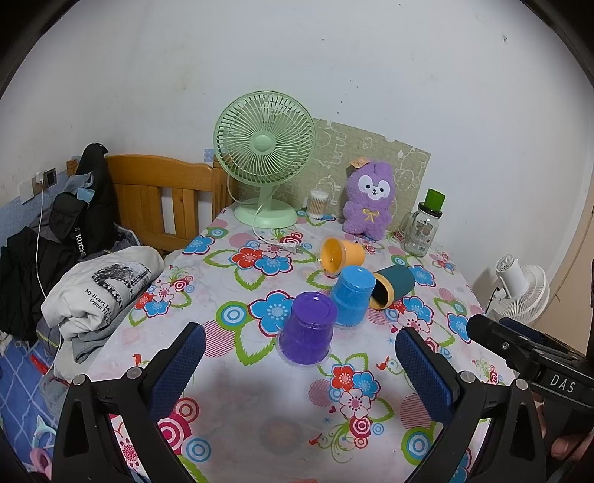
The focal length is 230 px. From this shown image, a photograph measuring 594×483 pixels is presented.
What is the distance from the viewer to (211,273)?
1.280 feet

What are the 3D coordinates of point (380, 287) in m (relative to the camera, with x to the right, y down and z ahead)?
(0.154, 0.053, 0.410)

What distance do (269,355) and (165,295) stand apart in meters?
0.196

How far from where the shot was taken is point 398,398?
0.241 meters

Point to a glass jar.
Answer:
(423, 226)

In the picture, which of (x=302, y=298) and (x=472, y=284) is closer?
(x=302, y=298)

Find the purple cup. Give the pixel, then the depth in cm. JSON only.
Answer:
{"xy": [307, 331], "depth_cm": 24.2}

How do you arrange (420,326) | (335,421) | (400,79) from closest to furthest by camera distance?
(335,421) → (420,326) → (400,79)

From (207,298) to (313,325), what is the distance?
0.623ft

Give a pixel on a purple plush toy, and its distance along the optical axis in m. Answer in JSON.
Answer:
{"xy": [368, 198], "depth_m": 0.573}

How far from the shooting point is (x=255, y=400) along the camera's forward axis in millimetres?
221

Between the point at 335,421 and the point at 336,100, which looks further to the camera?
the point at 336,100

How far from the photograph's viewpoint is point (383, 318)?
36.7 cm

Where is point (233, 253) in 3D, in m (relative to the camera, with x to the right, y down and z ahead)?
(-0.133, -0.011, 0.452)

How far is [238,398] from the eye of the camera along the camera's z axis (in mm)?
219

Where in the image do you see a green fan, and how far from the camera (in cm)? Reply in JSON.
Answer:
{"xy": [264, 156], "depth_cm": 43.0}

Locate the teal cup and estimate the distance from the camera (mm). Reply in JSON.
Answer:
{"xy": [394, 286], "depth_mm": 364}

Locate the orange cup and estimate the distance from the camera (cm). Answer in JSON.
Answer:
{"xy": [340, 255], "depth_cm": 43.1}

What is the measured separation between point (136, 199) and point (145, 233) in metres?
0.152

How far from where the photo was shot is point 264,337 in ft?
0.985

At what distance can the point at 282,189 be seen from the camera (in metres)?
0.683

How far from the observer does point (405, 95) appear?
0.477 meters

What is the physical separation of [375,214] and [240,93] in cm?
52.8
